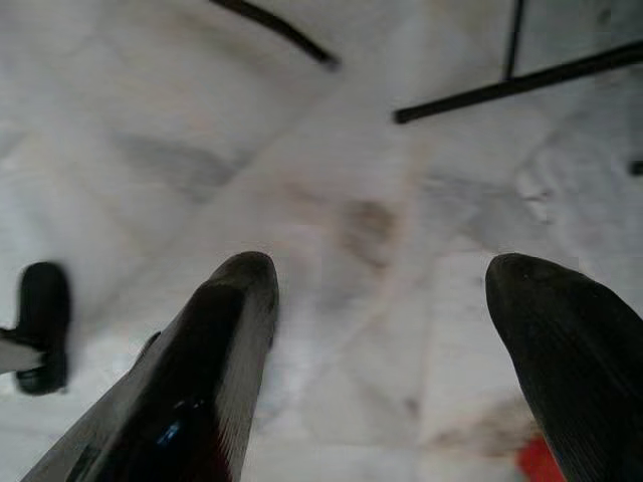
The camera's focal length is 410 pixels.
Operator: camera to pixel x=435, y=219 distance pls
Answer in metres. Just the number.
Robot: 0.647
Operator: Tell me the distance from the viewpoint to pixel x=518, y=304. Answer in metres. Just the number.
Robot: 0.083
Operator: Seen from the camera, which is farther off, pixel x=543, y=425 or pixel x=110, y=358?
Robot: pixel x=110, y=358
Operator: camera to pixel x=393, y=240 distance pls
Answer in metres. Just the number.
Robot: 0.641
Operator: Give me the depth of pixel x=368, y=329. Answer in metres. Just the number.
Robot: 0.642
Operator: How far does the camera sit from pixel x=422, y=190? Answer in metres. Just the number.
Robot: 0.651
